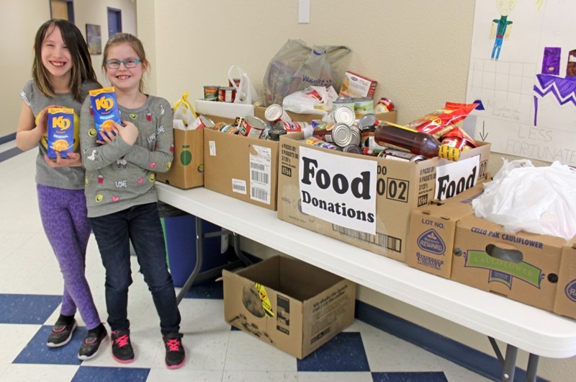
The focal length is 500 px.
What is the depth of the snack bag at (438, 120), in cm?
144.6
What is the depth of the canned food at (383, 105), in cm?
198.0
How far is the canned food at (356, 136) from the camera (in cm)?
147.1
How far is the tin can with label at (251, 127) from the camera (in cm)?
178.1
